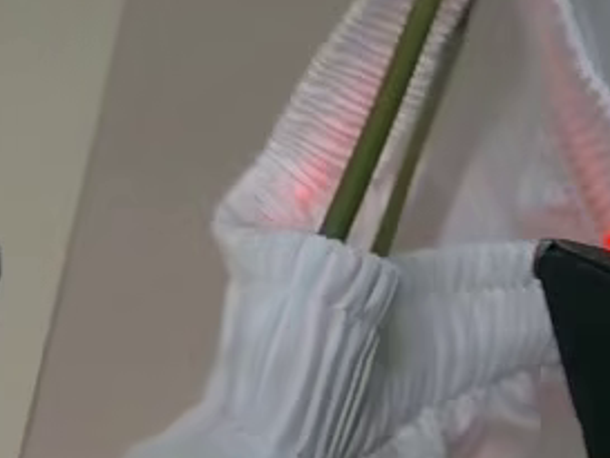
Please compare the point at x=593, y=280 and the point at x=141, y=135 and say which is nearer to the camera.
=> the point at x=593, y=280
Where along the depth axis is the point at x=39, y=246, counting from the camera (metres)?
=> 0.418 meters
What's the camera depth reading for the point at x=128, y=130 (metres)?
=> 0.462 meters
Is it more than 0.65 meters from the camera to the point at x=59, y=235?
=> no
